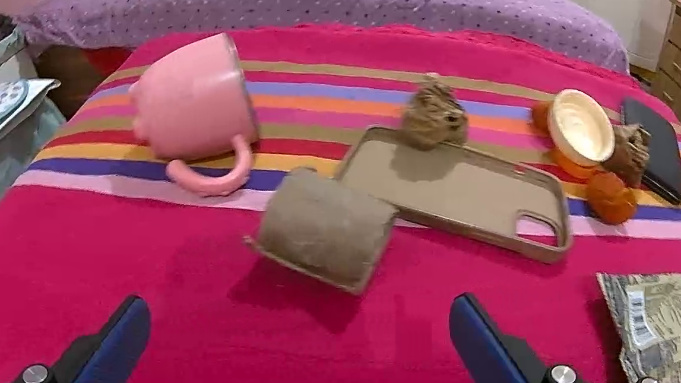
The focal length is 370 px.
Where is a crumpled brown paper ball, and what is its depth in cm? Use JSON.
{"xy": [435, 113], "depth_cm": 21.5}
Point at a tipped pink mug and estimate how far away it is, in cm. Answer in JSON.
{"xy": [198, 110], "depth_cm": 20.3}
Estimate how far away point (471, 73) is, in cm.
30.8
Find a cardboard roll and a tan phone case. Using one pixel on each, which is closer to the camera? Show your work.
Cardboard roll: at (325, 231), depth: about 16.0 cm
Tan phone case: at (465, 187), depth: about 21.5 cm
Compare the depths: 16.0 < 21.5
Closer: cardboard roll
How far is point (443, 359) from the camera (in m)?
0.140
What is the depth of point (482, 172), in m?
0.223
